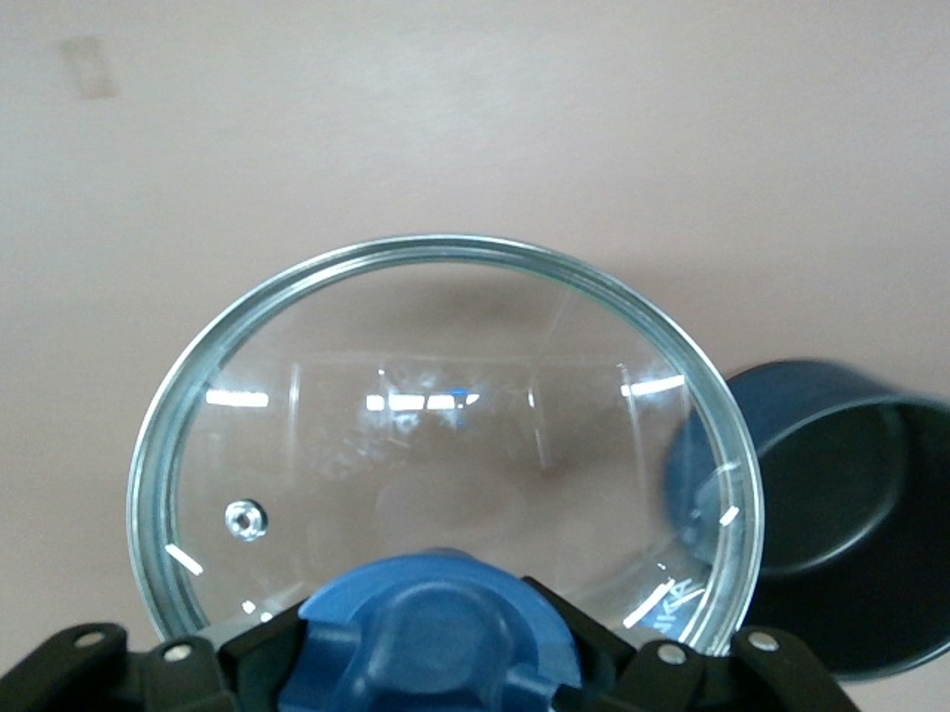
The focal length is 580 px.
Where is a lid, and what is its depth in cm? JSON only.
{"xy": [477, 396], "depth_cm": 30.4}
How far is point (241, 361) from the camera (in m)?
0.263
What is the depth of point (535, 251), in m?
0.166
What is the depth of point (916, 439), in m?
0.344
